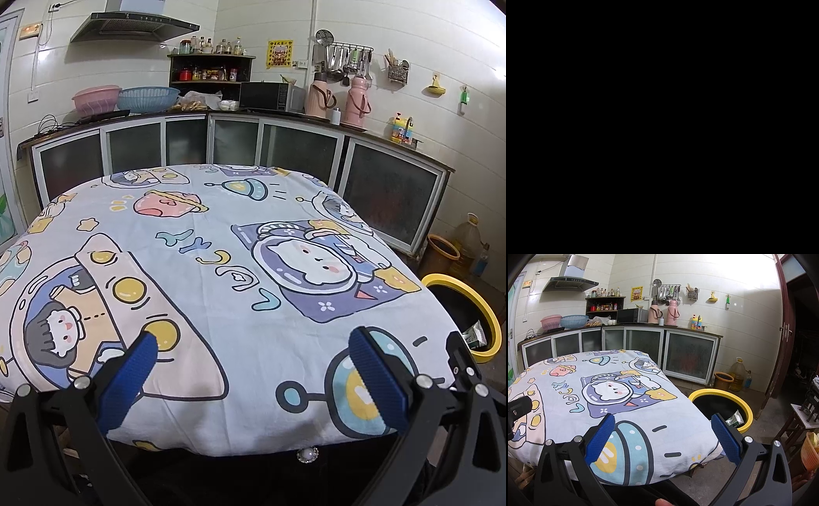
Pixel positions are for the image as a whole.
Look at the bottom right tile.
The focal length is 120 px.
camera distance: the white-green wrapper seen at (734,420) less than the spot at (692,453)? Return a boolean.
false
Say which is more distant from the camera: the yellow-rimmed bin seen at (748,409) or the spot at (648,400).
yellow-rimmed bin seen at (748,409)
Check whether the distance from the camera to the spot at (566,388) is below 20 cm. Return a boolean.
false
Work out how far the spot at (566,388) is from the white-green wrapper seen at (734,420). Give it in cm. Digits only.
65.4
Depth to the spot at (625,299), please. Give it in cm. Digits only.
191.8
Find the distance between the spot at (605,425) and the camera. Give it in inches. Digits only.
3.4
